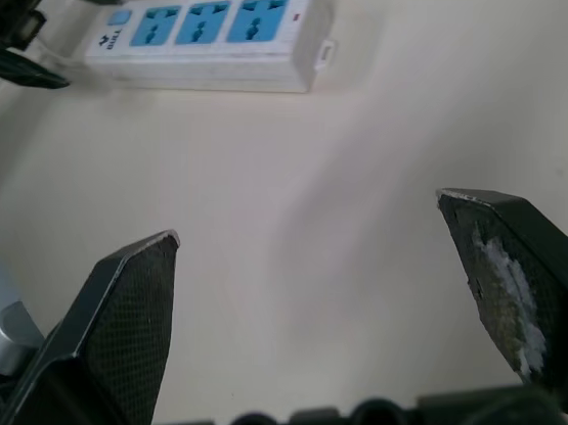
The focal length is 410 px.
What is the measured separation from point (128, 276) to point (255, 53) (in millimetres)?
189

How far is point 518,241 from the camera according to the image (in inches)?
2.72

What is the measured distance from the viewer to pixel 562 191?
16.8 cm

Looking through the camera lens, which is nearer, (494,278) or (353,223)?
(494,278)

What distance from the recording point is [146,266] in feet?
0.27

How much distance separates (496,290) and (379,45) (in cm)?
18.4

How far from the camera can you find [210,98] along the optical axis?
0.892 ft

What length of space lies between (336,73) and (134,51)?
0.468 feet

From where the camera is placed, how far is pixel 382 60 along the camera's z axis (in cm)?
22.3

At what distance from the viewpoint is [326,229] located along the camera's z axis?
0.672 ft

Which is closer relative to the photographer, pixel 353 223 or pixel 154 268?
pixel 154 268

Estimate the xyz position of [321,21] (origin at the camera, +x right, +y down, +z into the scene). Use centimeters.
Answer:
(2.3, -11.5, 24.1)

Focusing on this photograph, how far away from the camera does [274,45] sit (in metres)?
0.23

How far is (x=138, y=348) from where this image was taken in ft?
0.24

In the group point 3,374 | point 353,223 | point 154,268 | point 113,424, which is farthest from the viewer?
point 3,374

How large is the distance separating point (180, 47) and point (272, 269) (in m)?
0.16

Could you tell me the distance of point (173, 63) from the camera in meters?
0.26

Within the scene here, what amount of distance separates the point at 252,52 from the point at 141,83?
11.4cm

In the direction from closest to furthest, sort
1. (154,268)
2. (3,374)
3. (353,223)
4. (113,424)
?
(113,424) < (154,268) < (353,223) < (3,374)

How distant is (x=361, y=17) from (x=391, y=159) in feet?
0.31

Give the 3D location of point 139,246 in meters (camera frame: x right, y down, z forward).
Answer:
(-0.030, 0.007, 0.083)

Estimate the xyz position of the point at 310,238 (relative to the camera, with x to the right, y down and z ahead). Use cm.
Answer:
(1.3, 1.3, 20.7)

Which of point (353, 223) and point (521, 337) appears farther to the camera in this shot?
point (353, 223)
